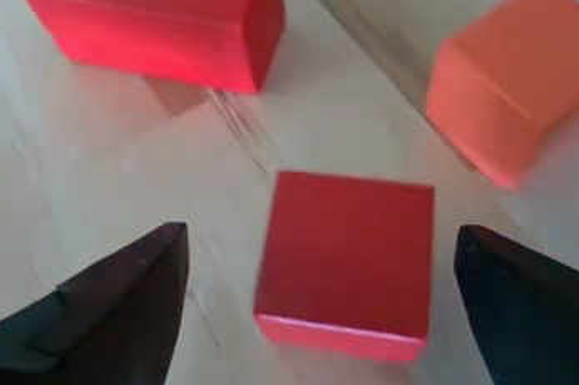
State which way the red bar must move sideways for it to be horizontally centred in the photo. right
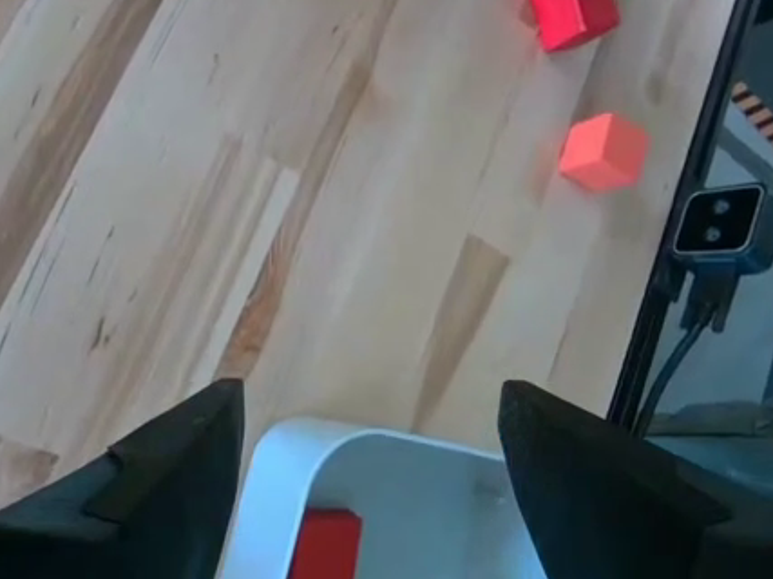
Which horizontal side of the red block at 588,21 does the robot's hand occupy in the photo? left
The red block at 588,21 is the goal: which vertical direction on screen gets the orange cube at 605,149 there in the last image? up
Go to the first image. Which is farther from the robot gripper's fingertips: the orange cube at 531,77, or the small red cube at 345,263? the orange cube
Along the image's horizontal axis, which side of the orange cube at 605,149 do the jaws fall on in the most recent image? left
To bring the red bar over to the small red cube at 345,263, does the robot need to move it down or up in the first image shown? down
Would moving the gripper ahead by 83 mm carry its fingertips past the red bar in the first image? yes
